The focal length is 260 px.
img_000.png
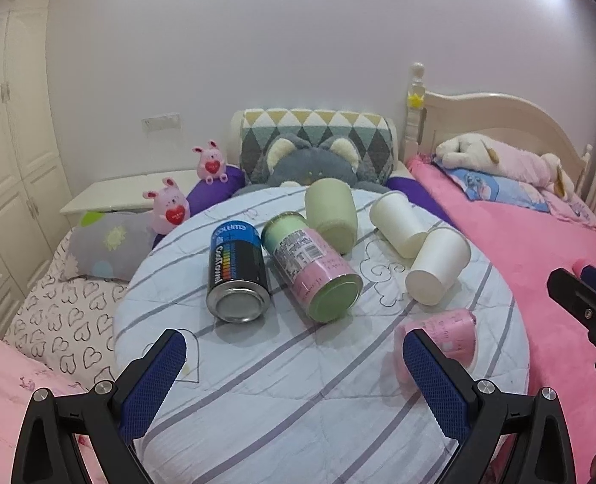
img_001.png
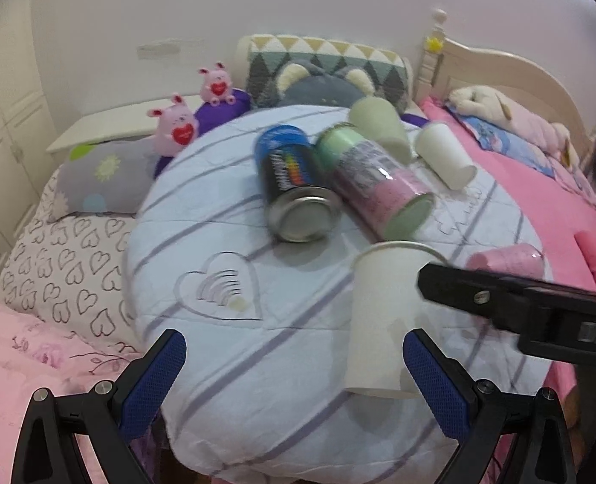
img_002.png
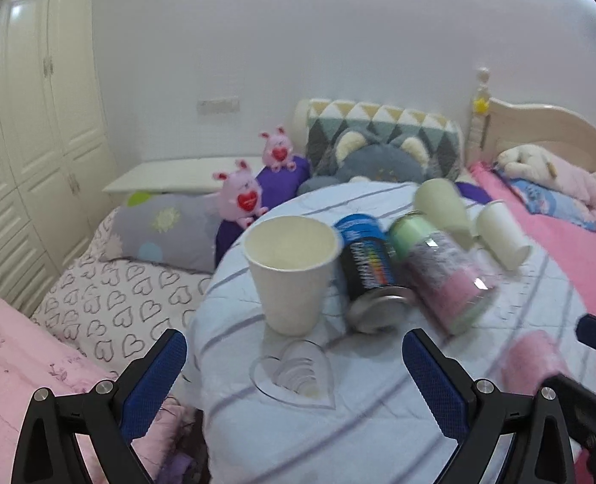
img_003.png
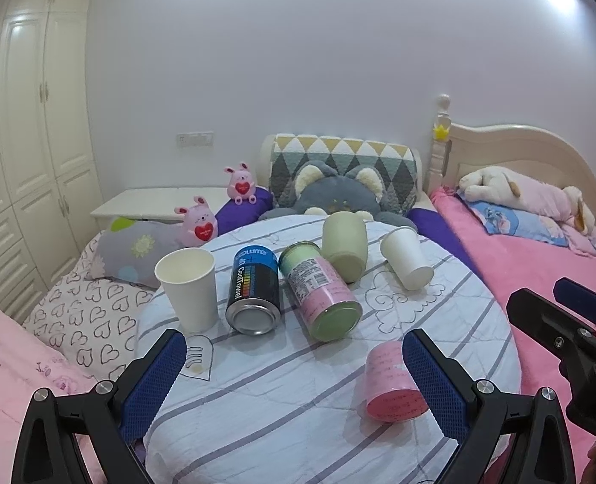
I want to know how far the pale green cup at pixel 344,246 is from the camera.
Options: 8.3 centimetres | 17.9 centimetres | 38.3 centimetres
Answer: 38.3 centimetres
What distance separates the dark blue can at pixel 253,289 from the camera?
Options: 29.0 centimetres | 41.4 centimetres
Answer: 29.0 centimetres
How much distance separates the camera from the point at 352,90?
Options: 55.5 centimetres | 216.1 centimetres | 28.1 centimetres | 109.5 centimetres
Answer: 109.5 centimetres
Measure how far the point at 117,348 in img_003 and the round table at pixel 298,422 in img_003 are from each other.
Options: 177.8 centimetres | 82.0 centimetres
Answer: 82.0 centimetres
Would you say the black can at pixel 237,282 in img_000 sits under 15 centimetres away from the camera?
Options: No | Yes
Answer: No
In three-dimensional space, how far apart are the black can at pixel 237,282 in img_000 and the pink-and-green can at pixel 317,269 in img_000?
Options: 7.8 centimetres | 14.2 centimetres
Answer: 7.8 centimetres
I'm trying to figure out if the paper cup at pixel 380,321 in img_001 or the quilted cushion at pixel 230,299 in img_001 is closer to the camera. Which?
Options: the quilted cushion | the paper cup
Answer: the paper cup
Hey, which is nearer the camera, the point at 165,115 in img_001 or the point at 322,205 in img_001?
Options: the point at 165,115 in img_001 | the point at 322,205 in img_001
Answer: the point at 322,205 in img_001
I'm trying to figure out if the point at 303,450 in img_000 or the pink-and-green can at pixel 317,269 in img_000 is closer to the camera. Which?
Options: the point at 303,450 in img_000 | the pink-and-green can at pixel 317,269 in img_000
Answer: the point at 303,450 in img_000
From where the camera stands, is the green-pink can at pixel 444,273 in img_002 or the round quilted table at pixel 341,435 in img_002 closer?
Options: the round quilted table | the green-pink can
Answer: the round quilted table
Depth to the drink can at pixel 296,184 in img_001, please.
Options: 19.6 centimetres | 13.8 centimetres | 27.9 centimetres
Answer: 19.6 centimetres
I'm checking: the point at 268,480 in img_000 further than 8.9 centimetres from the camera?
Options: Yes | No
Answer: Yes
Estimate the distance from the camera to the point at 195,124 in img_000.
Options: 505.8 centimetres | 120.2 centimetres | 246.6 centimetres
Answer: 120.2 centimetres
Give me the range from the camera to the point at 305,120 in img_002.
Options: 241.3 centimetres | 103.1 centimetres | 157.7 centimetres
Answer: 103.1 centimetres
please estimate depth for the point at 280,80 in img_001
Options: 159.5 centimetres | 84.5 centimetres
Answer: 84.5 centimetres
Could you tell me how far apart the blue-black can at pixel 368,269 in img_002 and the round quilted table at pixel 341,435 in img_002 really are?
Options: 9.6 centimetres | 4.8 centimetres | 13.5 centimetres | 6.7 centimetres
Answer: 13.5 centimetres
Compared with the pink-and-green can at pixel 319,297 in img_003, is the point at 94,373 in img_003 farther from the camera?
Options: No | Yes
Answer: Yes
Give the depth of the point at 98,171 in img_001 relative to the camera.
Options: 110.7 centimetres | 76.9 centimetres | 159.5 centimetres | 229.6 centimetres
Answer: 76.9 centimetres
